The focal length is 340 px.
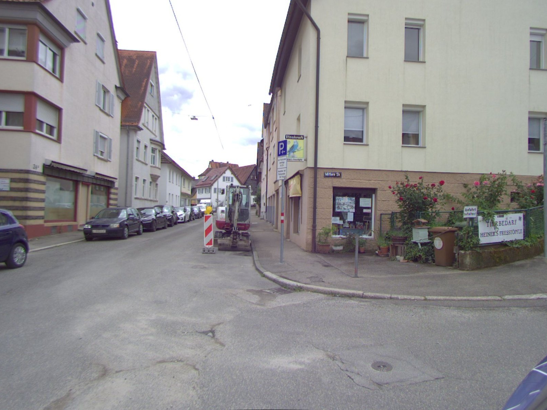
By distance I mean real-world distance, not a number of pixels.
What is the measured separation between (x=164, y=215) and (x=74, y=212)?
18.0 feet

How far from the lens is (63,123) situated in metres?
16.7

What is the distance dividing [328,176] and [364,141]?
1.90 meters

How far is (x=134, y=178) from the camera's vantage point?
2788 centimetres

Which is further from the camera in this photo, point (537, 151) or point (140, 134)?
point (140, 134)

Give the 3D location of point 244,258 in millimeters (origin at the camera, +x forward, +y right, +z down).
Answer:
(10436, -880, 1567)

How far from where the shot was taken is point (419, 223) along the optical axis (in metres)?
9.07

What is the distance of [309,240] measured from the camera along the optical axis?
458 inches

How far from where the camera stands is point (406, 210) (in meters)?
10.2

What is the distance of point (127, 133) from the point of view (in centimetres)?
2746

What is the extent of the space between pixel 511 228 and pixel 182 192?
4541 cm

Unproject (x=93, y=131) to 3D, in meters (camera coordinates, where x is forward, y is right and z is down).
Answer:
(20.03, -10.70, -4.23)

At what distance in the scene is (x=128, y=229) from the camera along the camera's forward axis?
15.7 m

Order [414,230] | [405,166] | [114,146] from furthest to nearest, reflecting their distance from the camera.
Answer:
1. [114,146]
2. [405,166]
3. [414,230]

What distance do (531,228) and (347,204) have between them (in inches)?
208

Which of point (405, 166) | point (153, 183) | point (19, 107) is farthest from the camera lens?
point (153, 183)

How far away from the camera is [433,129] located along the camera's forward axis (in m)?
12.5

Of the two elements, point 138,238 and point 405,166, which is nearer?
point 405,166

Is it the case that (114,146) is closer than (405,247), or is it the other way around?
(405,247)

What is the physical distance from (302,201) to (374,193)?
8.58ft

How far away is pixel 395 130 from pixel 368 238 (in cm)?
378

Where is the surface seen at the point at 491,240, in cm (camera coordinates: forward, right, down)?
(776, 497, 78)

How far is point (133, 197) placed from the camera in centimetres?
2796
